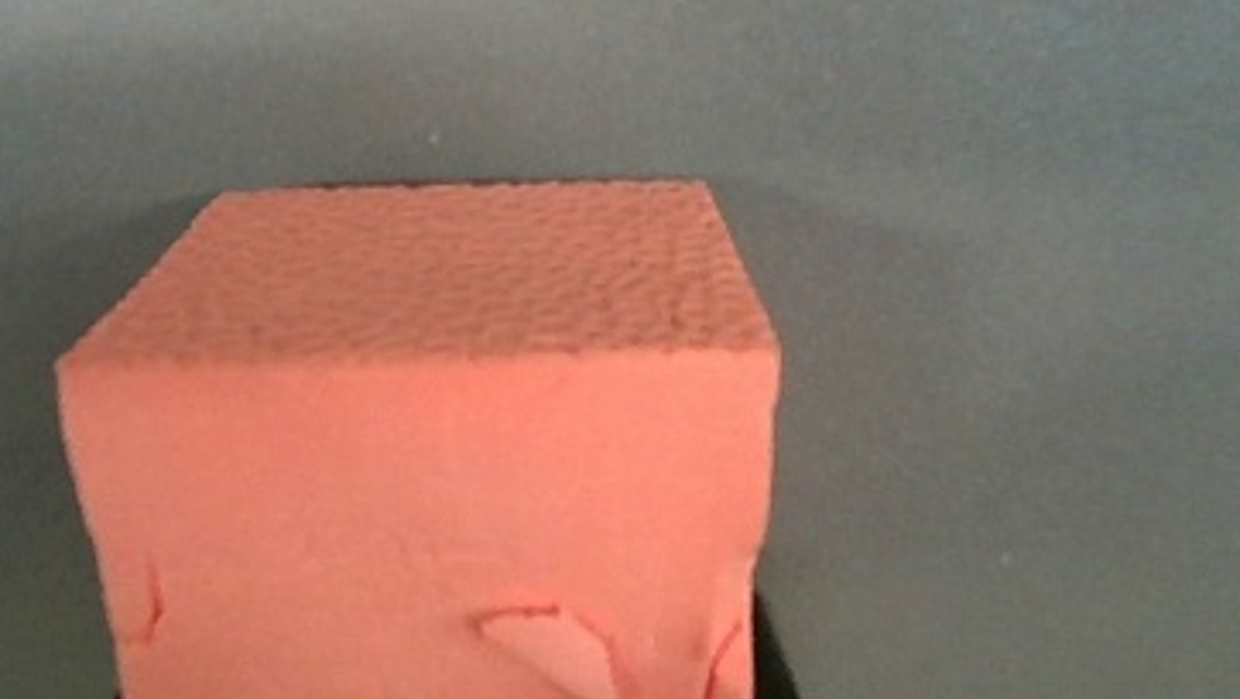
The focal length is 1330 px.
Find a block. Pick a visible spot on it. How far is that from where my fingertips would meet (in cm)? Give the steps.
Where the fingertips would meet: pixel (472, 649), depth ≈ 16.4 cm
Block: pixel (419, 450), depth ≈ 11.1 cm
Ahead = object depth − fingertip depth = 11.1 − 16.4 = -5.3 cm
Right of the fingertips ≈ -0.1 cm
Down from the fingertips ≈ -3.6 cm
Straight-line distance = √(ahead² + right² + down²) = √((-5.3)² + (-0.1)² + (-3.6)²) = 6.4 cm
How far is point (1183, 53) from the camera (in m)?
0.16
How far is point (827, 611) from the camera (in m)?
0.18
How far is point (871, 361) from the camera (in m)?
0.17
